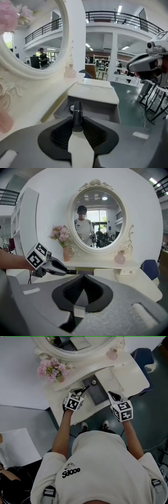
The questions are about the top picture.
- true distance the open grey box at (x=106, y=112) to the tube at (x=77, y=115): 21.7 cm.
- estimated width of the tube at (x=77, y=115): 1.9 cm.
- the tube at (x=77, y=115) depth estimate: 10.4 cm.
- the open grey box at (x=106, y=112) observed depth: 25.3 cm.
